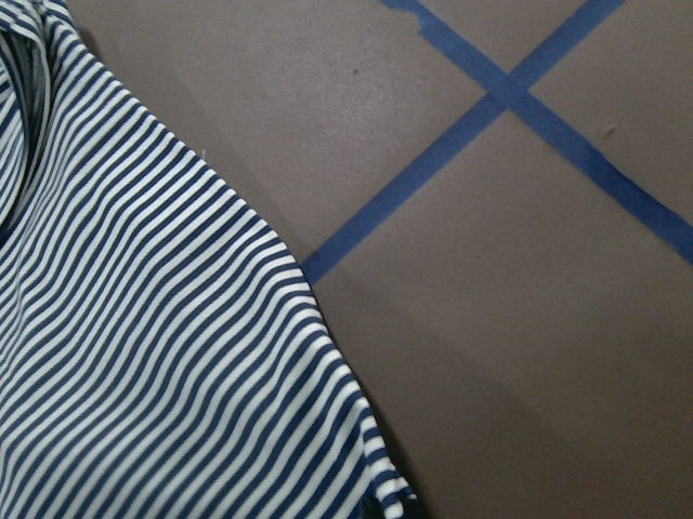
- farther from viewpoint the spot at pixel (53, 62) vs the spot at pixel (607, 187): the spot at pixel (53, 62)
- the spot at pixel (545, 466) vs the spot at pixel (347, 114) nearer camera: the spot at pixel (545, 466)
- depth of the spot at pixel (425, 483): 170 millimeters
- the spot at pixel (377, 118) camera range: 203 millimeters
